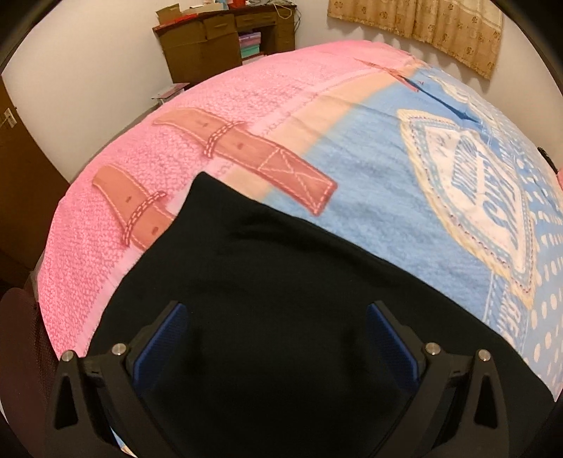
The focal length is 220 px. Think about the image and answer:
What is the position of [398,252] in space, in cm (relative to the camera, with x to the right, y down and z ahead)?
(10.8, 1.1, 16.8)

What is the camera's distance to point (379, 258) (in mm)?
154

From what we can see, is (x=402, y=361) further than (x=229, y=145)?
No

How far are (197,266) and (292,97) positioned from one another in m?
0.24

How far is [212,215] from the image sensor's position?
165 mm

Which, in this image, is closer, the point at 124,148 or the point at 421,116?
the point at 124,148

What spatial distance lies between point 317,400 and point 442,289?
14.5 centimetres

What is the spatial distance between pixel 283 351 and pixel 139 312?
117 mm

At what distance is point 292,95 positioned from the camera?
24.0 cm

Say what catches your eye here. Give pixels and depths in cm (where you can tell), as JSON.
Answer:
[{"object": "pink-and-blue patterned bedsheet", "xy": [352, 168], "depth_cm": 20.2}, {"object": "brown wooden desk", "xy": [225, 38]}, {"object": "patchwork-print bedspread", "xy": [369, 197], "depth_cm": 19.0}]

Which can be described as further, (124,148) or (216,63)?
(216,63)

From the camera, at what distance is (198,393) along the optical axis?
0.12 metres

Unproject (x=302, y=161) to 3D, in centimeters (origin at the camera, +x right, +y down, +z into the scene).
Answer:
(2.6, -7.8, 20.2)

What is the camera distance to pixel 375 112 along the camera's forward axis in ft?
0.80

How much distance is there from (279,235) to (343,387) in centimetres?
12.1

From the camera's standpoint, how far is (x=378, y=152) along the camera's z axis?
0.21m

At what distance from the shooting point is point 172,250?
0.523 ft

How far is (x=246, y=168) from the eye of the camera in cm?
19.6
